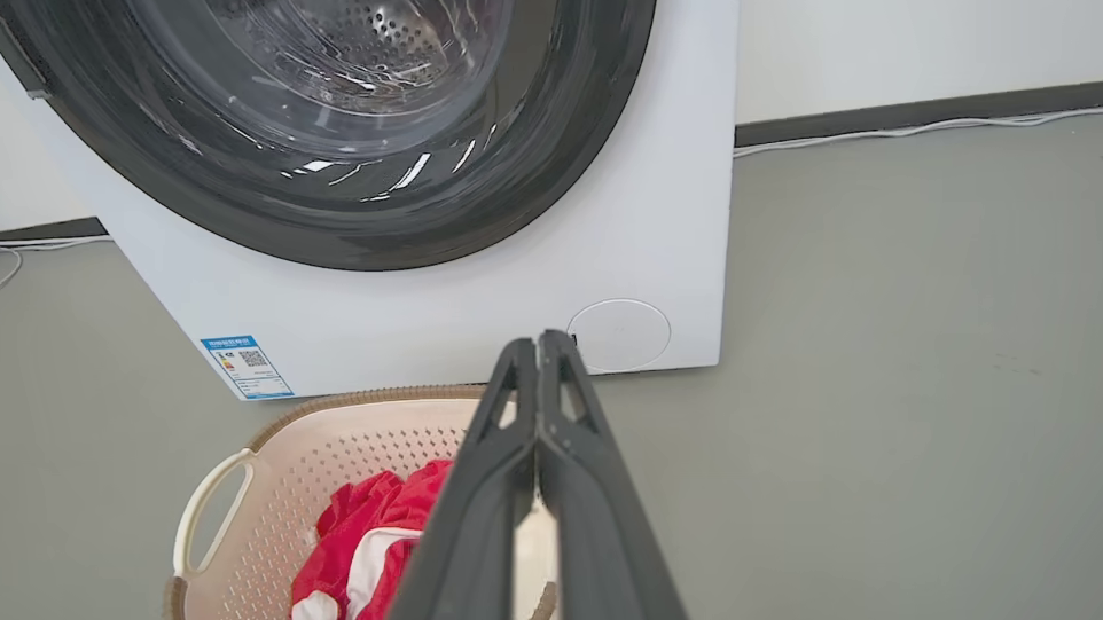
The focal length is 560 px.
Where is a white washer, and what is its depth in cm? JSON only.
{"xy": [364, 50], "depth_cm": 45.2}
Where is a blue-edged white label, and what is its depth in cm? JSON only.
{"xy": [236, 351], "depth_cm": 64.5}
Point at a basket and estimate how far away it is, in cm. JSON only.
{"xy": [353, 434], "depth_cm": 52.5}
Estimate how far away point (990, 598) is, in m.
0.417
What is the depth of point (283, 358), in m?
0.648
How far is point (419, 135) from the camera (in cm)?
46.7
